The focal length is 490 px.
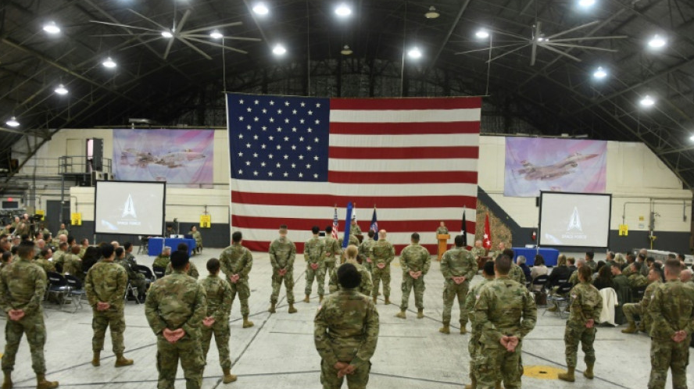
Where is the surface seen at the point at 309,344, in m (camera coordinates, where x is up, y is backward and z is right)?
(-2.24, -7.35, -0.57)

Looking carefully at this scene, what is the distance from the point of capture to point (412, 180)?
15.2m

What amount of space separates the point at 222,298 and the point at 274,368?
1311 mm

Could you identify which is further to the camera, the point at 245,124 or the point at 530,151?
the point at 530,151

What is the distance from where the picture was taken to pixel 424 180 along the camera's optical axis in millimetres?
15120

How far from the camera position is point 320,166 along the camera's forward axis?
52.1 feet

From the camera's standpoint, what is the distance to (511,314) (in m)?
4.50

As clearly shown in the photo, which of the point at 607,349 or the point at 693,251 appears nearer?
the point at 607,349

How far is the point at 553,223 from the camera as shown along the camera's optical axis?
10.8 metres

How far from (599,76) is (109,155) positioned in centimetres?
2164

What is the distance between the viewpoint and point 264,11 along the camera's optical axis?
575 inches

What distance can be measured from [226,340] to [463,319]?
4.01 metres

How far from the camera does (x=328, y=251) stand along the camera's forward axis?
9848 mm

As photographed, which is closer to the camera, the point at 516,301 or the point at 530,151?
the point at 516,301

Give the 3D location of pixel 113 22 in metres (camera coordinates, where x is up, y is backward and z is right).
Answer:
(6.05, -17.24, -8.19)

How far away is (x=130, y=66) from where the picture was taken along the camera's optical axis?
21.9 meters

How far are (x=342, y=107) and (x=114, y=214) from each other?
25.7 feet

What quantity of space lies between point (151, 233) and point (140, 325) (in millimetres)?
2366

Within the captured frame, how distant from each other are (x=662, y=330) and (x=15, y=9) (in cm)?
1756

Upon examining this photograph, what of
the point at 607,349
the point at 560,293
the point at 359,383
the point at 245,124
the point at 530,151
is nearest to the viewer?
the point at 359,383

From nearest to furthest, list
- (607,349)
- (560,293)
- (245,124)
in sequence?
(607,349), (560,293), (245,124)

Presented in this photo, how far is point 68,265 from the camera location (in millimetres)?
9820

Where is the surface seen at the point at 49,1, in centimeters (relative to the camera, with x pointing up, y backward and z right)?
(582, -1480, -895)
